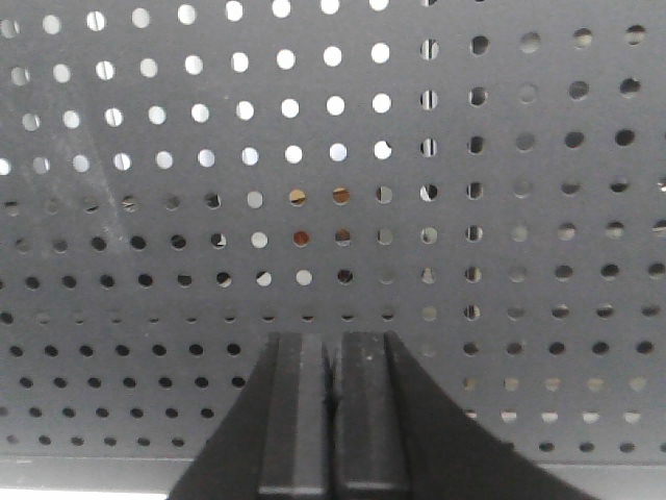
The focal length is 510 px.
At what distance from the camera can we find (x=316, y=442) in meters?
0.076

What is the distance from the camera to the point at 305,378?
92mm

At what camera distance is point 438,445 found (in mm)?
70

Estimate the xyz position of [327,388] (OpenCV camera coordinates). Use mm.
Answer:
(-1, 27, 92)

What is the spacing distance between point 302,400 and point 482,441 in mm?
30

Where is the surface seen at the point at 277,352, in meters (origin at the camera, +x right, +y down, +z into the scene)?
(-0.011, 0.023, 0.102)

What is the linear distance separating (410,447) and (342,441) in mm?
11

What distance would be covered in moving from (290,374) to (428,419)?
27 mm

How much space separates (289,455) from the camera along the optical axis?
2.82 inches

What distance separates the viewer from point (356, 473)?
0.070m

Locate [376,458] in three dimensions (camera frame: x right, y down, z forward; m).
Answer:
(0.006, 0.032, 0.073)

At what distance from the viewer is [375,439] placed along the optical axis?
77mm

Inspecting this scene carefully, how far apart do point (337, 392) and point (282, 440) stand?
0.017m

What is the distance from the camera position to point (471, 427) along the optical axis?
0.075 metres

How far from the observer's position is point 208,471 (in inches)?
2.63

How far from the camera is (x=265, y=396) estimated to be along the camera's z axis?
0.086m

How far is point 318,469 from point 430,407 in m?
0.020

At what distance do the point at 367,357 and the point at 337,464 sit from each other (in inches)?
1.11
